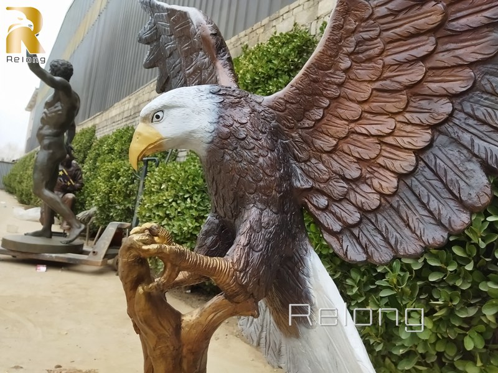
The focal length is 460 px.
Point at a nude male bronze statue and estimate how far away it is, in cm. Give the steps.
Pixel: (55, 143)
Edges: (55, 61), (63, 242)
Apparent size = √((63 − 55)² + (242 − 61)²) = 181 px
Actual size ≈ 175.0 cm
Depth = focal length × actual size / apparent size = 460 × 175.0 / 181 = 444.8 cm
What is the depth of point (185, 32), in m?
1.909
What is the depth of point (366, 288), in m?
2.121
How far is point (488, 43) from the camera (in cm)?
127.9
